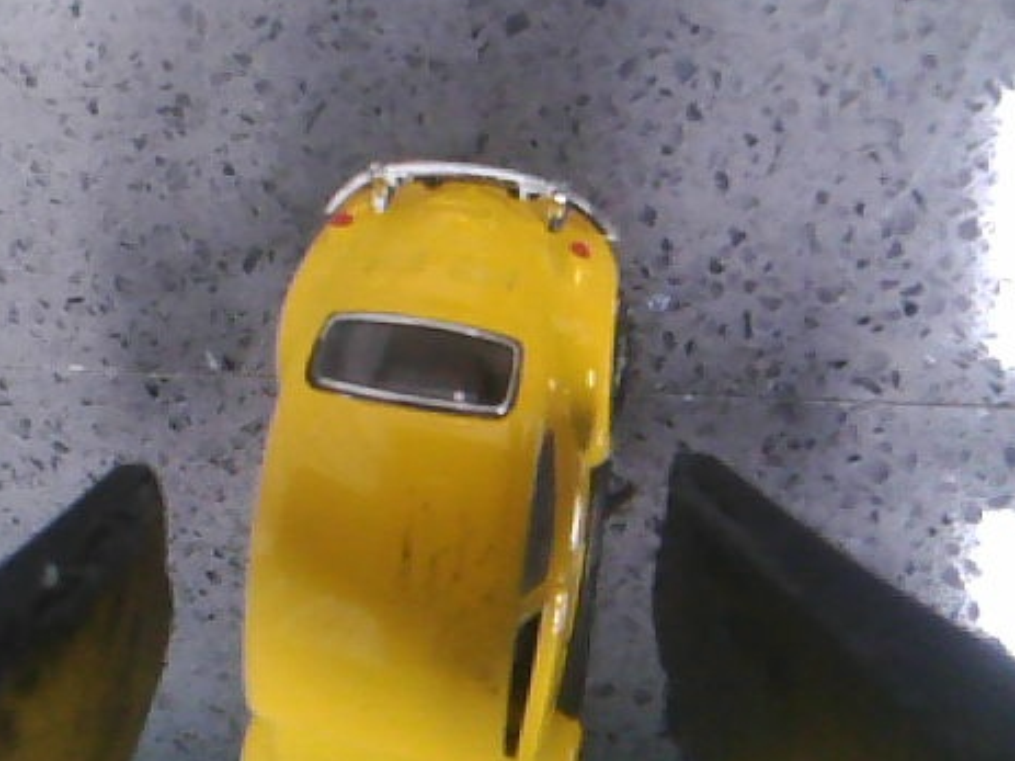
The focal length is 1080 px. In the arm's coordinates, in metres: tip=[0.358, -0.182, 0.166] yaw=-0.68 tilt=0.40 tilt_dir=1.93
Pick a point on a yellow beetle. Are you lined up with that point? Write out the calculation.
Yellow beetle: at (428, 523)
Where the gripper would land: (421, 562)
Offset right in the picture ~ 0.000 m
Offset up in the picture ~ 0.005 m
Picture right, in the arm's axes = (cos(yaw), sin(yaw)) = (cos(-0.68), sin(-0.68)) = (0.778, -0.629)
Picture up, in the arm's axes = (-sin(yaw), cos(yaw)) = (0.629, 0.778)
Move = offset right * picture right + offset up * picture up = 0.000 * (0.778, -0.629) + 0.005 * (0.629, 0.778) = (0.003, 0.004) m
Goal = tip + move = (0.358, -0.182) + (0.003, 0.004) = (0.361, -0.178) m
Length of the move = sqrt(0.003**2 + 0.004**2) = 0.005 m
Lined up (within 0.02 m)? 0.005 < 0.02, so yes
